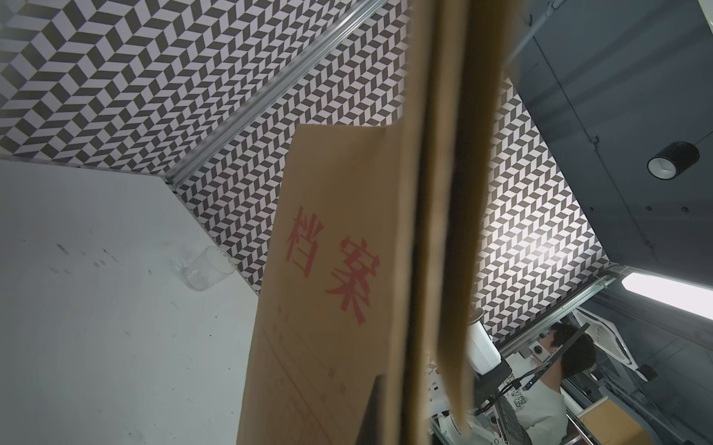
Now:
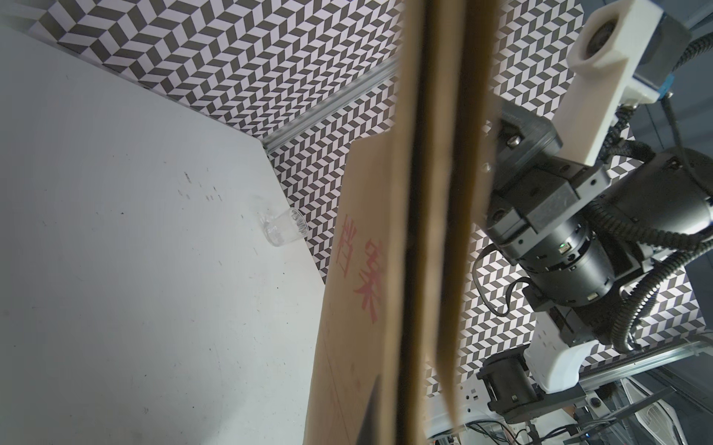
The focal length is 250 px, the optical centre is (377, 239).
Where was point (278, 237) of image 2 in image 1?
[202, 281]
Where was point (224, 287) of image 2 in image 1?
[136, 360]
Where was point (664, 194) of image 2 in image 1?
moved
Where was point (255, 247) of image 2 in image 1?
[173, 300]
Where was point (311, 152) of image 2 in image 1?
[225, 178]
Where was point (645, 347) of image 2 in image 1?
[568, 291]
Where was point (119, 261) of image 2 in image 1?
out of view
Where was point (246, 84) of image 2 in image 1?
[118, 123]
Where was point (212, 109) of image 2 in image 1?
[83, 158]
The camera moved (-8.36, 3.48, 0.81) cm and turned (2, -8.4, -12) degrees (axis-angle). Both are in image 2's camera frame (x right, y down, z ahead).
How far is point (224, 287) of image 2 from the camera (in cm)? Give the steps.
Same point in image 1: (136, 360)
Lens distortion: small, but non-square pixels can throw off triangulation
Estimated depth: about 43.0 cm
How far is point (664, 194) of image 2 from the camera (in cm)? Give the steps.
Same point in image 1: it moved, so can't triangulate
Estimated depth: about 16.5 cm
